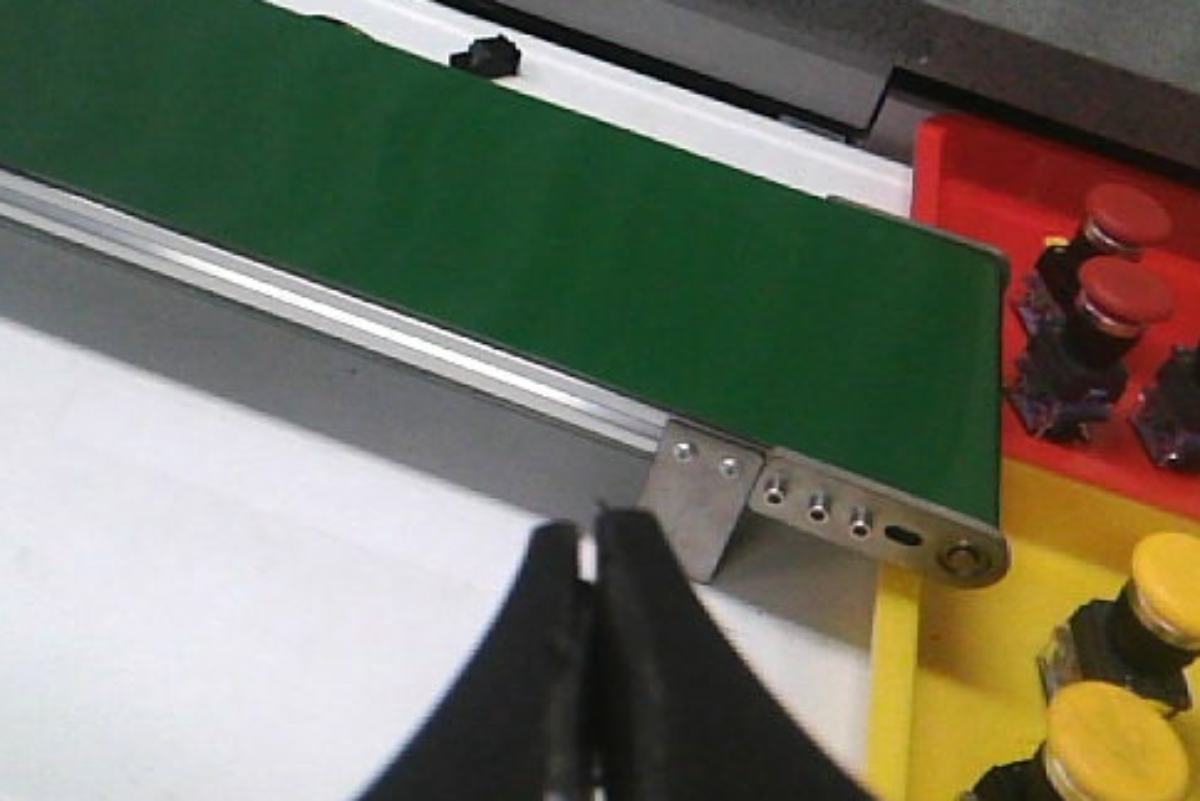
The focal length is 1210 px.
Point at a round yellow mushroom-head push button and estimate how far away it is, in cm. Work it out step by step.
Location: (1193, 591)
Endpoints: (1193, 539), (1193, 646)
Span in the image = 646 − 539 = 107 px
Real span ≈ 3.4 cm
Depth = focal length × real span ÷ span in the image = 1210 × 3.4 ÷ 107 = 38.4 cm
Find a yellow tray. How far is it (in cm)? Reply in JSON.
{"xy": [955, 690], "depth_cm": 41.7}
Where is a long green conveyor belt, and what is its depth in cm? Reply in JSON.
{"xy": [757, 308], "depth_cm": 44.3}
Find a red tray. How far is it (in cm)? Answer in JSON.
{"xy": [1000, 184], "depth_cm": 66.3}
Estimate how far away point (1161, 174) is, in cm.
64.1
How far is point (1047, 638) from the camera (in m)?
0.443
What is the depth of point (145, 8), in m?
0.504
